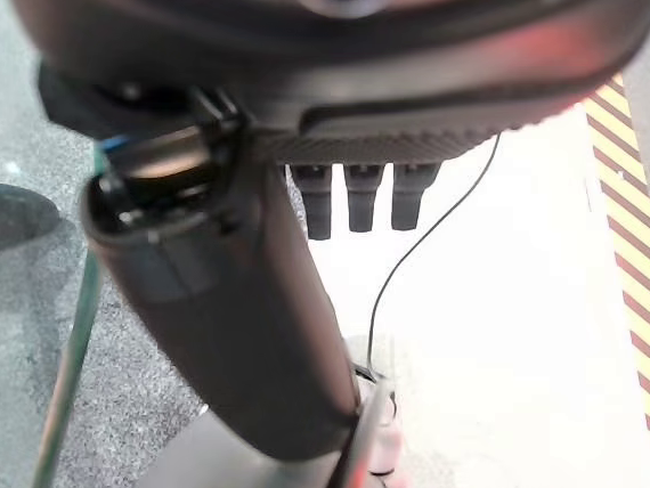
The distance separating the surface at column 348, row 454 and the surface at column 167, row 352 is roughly 60 millimetres.
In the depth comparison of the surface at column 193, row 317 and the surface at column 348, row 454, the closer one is the surface at column 193, row 317.
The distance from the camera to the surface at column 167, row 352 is 70 millimetres.
